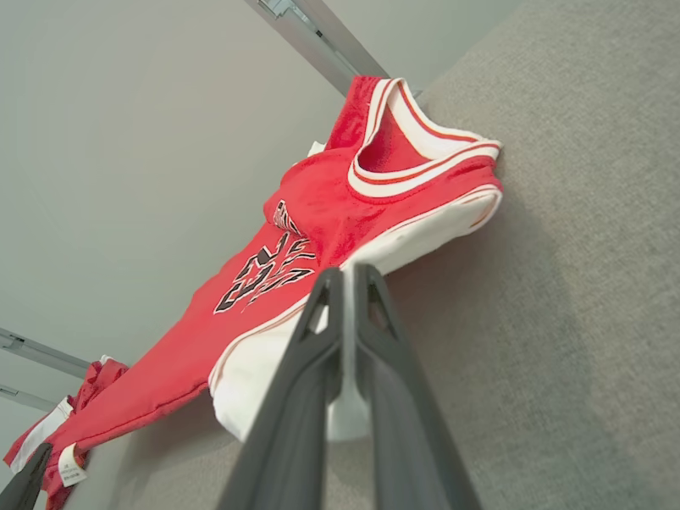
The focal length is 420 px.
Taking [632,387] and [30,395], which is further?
[30,395]

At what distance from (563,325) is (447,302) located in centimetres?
5.8

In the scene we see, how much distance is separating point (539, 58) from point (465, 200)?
16.1 centimetres

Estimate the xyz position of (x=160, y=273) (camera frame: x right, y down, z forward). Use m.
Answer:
(-0.390, 0.040, 0.900)

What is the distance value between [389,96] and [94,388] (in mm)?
537

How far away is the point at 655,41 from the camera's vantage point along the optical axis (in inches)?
7.94

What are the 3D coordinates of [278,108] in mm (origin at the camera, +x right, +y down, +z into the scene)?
(-101, -243, 680)

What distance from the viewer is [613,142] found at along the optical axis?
7.43 inches

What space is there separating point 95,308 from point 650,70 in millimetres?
1069

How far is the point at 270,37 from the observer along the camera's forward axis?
2.004ft

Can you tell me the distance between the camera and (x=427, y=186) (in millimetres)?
225

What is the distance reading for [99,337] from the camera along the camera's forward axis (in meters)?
1.022

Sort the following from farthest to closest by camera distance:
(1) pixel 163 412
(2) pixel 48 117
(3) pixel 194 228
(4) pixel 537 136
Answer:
(3) pixel 194 228
(2) pixel 48 117
(1) pixel 163 412
(4) pixel 537 136

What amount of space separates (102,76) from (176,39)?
136 mm

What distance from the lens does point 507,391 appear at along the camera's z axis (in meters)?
0.167

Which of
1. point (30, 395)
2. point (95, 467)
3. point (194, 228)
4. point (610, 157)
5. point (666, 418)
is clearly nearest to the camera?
point (666, 418)

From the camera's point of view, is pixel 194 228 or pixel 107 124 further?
pixel 194 228

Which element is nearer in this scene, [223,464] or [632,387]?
[632,387]

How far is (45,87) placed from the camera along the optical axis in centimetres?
63.3

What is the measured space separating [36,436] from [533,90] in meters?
0.707

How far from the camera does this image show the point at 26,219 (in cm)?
78.9

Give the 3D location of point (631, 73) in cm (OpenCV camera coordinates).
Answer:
(14.4, -9.0, 20.1)

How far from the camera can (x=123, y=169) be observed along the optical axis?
734 millimetres
